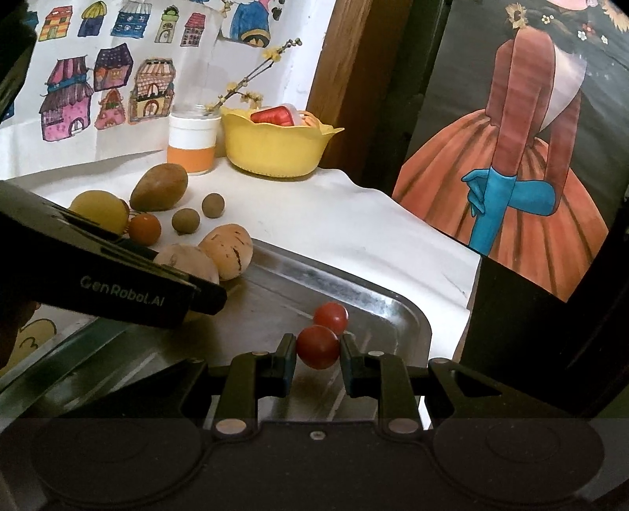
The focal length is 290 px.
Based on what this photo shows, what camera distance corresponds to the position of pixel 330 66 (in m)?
0.493

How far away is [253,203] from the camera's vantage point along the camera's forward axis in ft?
1.247

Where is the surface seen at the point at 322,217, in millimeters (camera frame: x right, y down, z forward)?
(6, -72, 391)

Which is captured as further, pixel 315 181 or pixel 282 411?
pixel 315 181

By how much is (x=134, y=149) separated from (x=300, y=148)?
0.263m

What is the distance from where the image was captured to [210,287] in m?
0.160

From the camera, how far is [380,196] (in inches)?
20.61

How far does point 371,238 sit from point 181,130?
0.318 meters

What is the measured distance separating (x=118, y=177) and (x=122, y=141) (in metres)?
0.054

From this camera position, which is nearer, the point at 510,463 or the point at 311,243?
the point at 510,463

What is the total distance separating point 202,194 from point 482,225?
2.133 feet

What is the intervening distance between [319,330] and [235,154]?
39.1cm

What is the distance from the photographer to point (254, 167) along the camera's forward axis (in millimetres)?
444

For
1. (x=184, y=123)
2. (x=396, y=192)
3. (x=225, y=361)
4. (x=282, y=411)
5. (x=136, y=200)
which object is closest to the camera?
(x=282, y=411)

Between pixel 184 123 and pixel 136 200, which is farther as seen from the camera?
pixel 184 123

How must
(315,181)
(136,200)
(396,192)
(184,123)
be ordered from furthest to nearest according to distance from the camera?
(396,192) → (315,181) → (184,123) → (136,200)

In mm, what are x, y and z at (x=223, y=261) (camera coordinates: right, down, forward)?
(-70, -8, 212)

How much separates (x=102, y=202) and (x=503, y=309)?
35.38 inches

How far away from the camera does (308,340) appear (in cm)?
14.5

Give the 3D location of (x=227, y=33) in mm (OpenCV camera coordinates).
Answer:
(-156, -409, 364)

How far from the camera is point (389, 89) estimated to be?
640mm

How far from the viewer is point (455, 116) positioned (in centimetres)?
59.1

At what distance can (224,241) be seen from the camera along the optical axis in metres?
0.214
